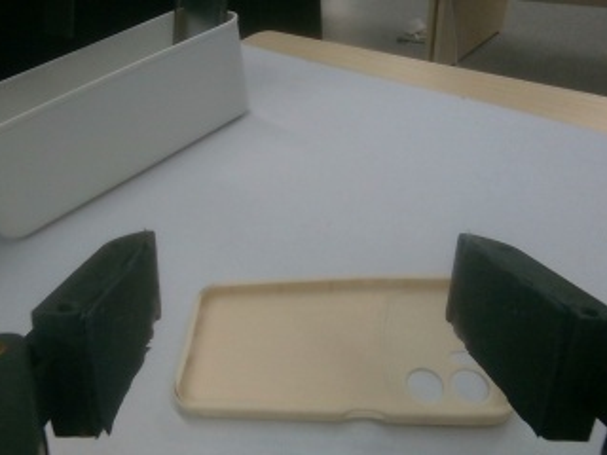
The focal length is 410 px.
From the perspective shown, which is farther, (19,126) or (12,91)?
(12,91)

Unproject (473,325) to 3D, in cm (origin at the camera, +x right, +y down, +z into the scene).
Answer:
(3.6, 2.1, 9.3)

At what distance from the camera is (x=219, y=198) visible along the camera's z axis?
0.34m

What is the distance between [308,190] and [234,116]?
14.2 centimetres

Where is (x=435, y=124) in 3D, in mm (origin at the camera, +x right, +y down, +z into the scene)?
(115, -92, 375)

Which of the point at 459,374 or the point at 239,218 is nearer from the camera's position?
the point at 459,374

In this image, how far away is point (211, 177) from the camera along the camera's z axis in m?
0.36

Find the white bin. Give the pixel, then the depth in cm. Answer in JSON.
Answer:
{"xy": [84, 122], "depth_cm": 31.1}

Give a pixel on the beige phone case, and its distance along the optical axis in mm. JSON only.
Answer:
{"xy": [312, 349], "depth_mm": 228}

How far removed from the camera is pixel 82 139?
0.32 meters

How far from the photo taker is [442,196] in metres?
0.31

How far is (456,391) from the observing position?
0.21 meters

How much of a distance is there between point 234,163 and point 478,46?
2021 mm

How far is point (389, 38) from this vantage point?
7.212ft

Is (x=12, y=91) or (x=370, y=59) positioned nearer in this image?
(x=12, y=91)

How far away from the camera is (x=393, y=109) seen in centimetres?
40.4

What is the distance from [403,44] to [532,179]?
6.712 ft

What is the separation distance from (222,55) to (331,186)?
163 millimetres

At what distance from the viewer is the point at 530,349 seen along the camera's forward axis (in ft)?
0.25
